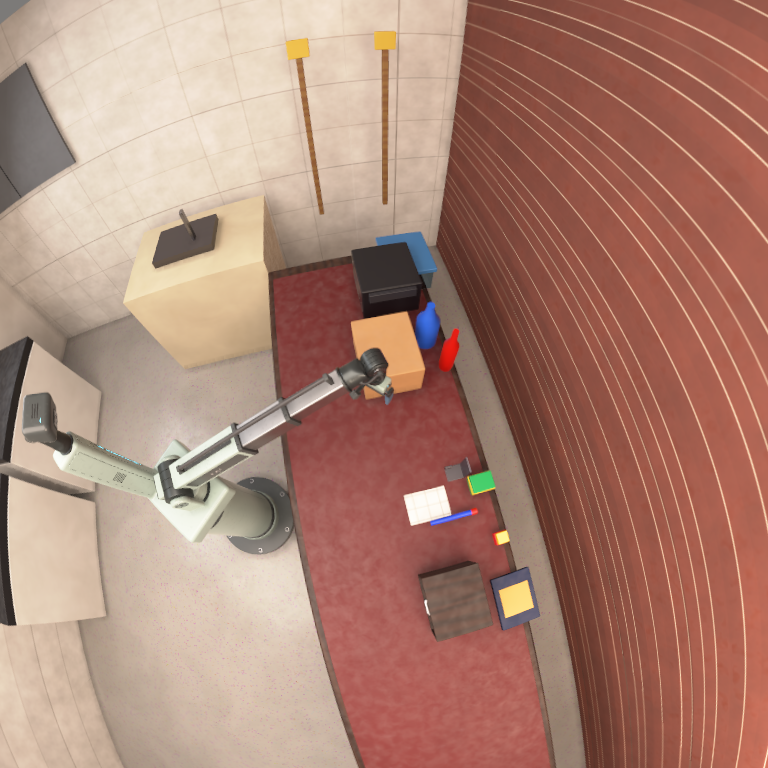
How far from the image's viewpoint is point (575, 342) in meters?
1.338

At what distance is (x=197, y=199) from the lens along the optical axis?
192.2 cm

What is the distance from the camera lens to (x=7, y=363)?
1.392m

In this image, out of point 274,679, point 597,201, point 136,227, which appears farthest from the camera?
point 136,227

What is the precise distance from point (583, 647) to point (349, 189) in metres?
3.295

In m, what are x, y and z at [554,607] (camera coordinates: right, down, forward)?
(1.053, 1.380, 1.701)

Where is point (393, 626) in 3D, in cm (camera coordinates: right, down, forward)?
(3.5, 89.1, 108.7)

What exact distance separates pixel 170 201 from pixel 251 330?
1096 mm

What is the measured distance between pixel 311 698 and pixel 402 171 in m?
3.454

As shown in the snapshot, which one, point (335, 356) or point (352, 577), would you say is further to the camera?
point (335, 356)

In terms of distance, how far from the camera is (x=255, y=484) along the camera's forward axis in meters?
2.006

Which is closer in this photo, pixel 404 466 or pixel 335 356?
pixel 404 466

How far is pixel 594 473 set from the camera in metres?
1.333

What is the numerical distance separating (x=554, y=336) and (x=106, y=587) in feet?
10.623

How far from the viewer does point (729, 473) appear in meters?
0.625

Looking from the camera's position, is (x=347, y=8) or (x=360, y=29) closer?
(x=347, y=8)

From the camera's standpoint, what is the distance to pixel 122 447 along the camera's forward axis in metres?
2.121

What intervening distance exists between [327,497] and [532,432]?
4.041 ft

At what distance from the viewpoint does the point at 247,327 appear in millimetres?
2169

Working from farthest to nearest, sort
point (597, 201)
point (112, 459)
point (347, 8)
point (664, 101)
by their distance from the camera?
1. point (347, 8)
2. point (597, 201)
3. point (112, 459)
4. point (664, 101)

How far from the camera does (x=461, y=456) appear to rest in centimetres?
136.5

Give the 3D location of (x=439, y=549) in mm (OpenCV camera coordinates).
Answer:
(208, 619, 1213)

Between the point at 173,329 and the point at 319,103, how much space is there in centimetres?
165.1
